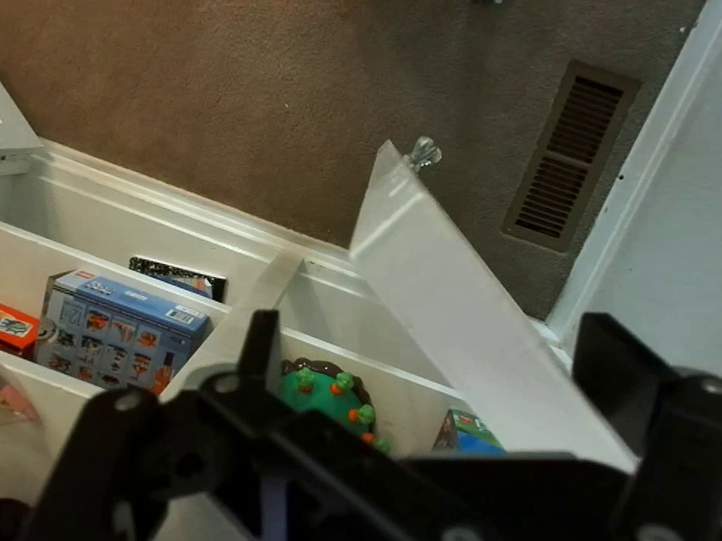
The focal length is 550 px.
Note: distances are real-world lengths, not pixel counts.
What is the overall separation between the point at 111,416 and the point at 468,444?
641 millimetres

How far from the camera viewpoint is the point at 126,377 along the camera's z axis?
2.318 feet

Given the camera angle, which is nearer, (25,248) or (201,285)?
(25,248)

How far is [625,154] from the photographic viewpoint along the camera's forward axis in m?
1.091

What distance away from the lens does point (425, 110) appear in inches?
42.10

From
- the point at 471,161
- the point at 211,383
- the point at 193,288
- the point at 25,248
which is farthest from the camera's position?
the point at 471,161

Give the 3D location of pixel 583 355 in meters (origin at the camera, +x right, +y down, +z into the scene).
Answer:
(0.063, 0.024, 0.161)

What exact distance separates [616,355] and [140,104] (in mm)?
1116

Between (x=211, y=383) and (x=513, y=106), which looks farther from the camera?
(x=513, y=106)

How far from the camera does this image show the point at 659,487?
8.2 cm

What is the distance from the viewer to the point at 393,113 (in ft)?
3.515

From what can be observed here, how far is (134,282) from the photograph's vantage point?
2.420 ft

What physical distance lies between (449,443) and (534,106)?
2.195ft

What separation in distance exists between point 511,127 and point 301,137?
0.405 m

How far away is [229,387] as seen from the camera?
11.2 centimetres

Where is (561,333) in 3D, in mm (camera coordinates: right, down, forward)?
(392, 124, 1118)

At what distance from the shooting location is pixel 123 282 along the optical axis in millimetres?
734

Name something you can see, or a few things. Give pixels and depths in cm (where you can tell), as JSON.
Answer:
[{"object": "door", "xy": [468, 315]}, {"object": "green toy", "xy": [326, 398]}, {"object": "blue box", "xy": [118, 330], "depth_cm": 69.0}, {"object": "clear glass knob", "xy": [426, 152]}]
